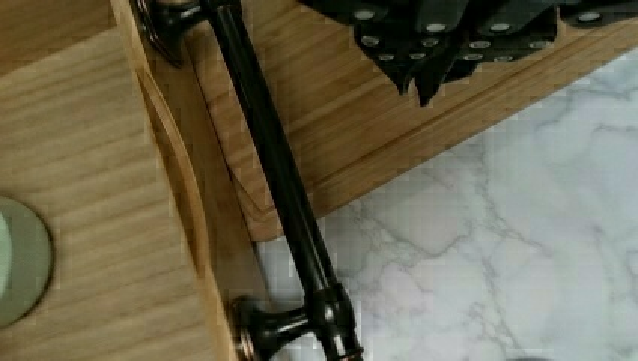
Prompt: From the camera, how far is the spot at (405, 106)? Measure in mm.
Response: 368

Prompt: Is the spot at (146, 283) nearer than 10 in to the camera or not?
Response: nope

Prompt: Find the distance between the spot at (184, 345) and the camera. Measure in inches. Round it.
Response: 13

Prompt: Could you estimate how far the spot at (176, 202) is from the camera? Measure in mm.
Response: 274

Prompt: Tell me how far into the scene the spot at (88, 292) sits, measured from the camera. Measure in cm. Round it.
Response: 36

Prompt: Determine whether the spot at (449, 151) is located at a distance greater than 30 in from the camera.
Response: nope

